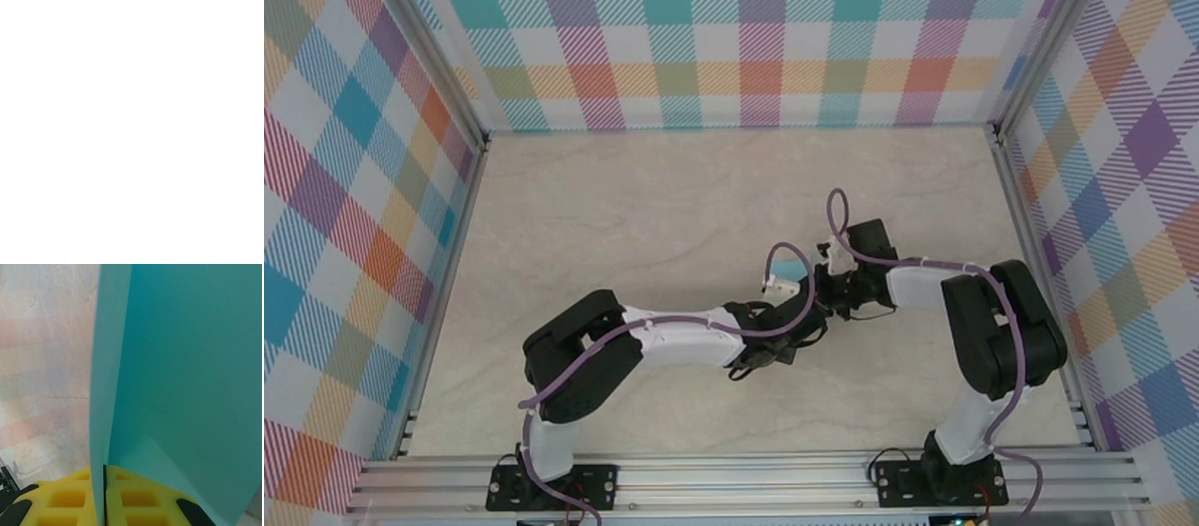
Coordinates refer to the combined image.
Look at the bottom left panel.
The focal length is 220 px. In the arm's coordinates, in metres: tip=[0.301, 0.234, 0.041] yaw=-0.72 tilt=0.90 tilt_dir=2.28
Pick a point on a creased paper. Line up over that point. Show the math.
Creased paper: pixel (190, 373)
Spot straight below the gripper: (149, 451)
Gap right in the picture ~ 0.017 m
Gap up in the picture ~ 0.044 m
Picture right, in the arm's axes = (cos(yaw), sin(yaw)) = (cos(-0.72), sin(-0.72)) = (0.752, -0.659)
Picture up, in the arm's axes = (-sin(yaw), cos(yaw)) = (0.659, 0.752)
Move = gap right * picture right + gap up * picture up = 0.017 * (0.752, -0.659) + 0.044 * (0.659, 0.752) = (0.042, 0.022) m
Target = tip + move = (0.301, 0.234) + (0.042, 0.022) = (0.343, 0.256) m
Distance to move = sqrt(0.042**2 + 0.022**2) = 0.047 m
Lined up before moving (within 0.02 m)? 0.047 >= 0.02, so no
